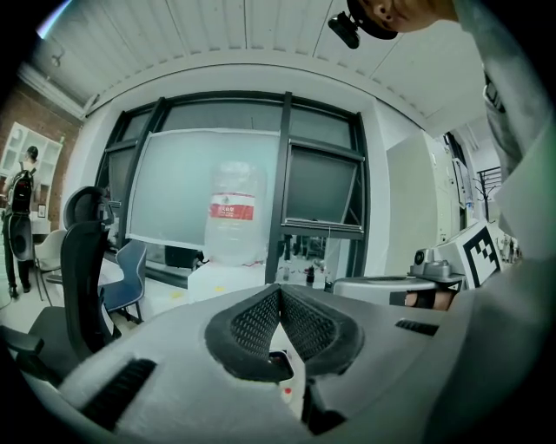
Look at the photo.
* **the spot at (267, 292) z distance from camera:** 92 mm
* **depth at the spot at (343, 237):** 1171 mm
* **the spot at (174, 277) depth value:** 1047 mm
* **camera depth of the spot at (372, 127):** 1091 mm
* **distance camera to the spot at (166, 151):** 1111 mm
* **camera-nearest of the spot at (344, 257) and the spot at (367, 210):** The spot at (367, 210)
* **real distance the spot at (367, 210) to the spot at (343, 237):** 381 mm
